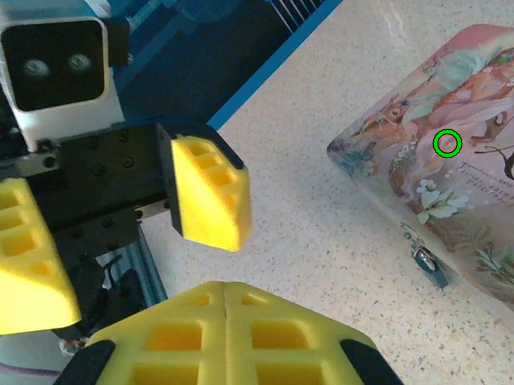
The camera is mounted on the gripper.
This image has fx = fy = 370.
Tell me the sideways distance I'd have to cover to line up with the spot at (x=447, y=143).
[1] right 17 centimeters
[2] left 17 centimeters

1

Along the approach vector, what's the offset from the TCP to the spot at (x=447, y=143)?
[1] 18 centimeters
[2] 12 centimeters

1

